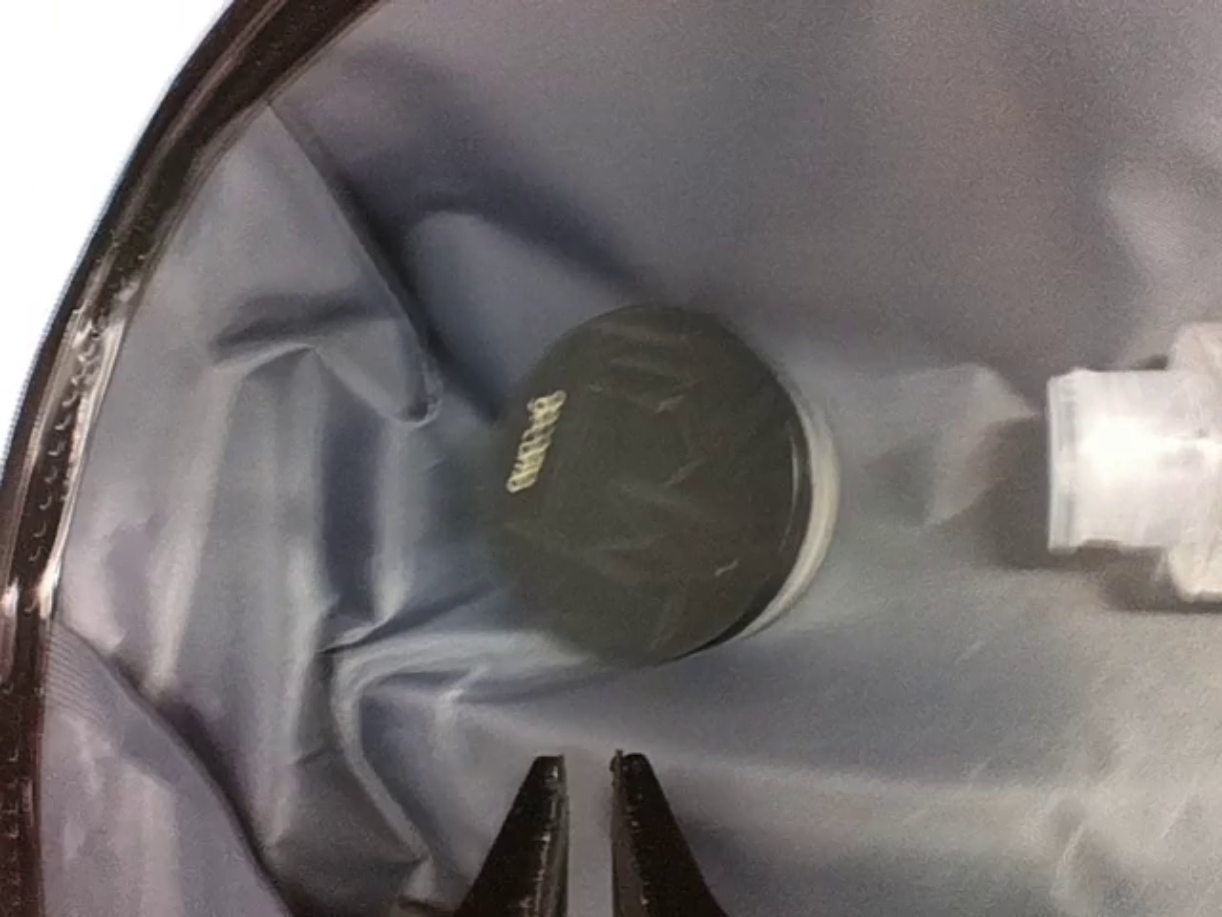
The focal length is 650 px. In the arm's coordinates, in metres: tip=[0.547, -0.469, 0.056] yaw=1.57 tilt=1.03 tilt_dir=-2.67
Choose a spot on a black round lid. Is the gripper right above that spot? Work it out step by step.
Black round lid: pixel (657, 505)
Going straight down, the gripper lands at: (617, 775)
Offset right in the picture ≈ 0.007 m
Offset up in the picture ≈ 0.048 m
Picture right, in the arm's axes = (cos(yaw), sin(yaw)) = (cos(1.57), sin(1.57)) = (0.001, 1.000)
Picture up, in the arm's axes = (-sin(yaw), cos(yaw)) = (-1.000, 0.001)
Move = offset right × picture right + offset up × picture up = 0.007 × (0.001, 1.000) + 0.048 × (-1.000, 0.001) = (-0.048, 0.007) m
New position = tip + move = (0.547, -0.469) + (-0.048, 0.007) = (0.499, -0.462) m
Distance to move = √((-0.048)² + 0.007²) = 0.049 m
Lined up (within 0.02 m)? 0.049 ≥ 0.02, so no
